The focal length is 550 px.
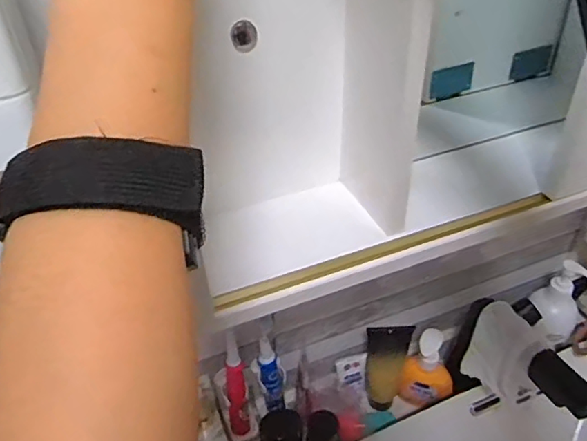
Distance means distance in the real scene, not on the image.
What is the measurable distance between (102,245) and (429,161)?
1.449ft

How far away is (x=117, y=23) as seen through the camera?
186 mm

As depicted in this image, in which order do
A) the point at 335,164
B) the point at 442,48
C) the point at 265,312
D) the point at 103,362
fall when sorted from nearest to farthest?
1. the point at 103,362
2. the point at 265,312
3. the point at 335,164
4. the point at 442,48

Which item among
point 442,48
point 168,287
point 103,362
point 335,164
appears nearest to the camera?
point 103,362

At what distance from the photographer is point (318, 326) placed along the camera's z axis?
69.6cm

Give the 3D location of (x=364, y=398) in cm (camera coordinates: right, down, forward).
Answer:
(10.3, 25.6, 78.5)

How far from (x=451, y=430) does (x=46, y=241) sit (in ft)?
2.48

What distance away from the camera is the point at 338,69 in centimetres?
46.0

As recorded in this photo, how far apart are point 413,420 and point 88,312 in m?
0.72

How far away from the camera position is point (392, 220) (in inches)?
18.15

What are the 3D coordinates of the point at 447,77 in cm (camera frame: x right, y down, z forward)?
(17.6, -16.4, 62.5)

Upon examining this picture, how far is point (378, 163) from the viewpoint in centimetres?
46.0

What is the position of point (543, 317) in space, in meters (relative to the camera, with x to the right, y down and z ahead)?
(0.348, 0.135, 0.760)

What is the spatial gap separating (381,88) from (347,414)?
443mm

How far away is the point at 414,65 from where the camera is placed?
1.202ft

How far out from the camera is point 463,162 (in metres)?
0.55

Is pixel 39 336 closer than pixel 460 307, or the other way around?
pixel 39 336

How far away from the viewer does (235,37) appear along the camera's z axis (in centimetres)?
41.1

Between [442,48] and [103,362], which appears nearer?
[103,362]

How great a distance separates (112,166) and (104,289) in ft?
0.12

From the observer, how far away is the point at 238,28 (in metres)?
0.41

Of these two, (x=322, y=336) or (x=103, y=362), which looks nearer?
(x=103, y=362)

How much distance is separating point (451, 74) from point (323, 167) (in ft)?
0.76
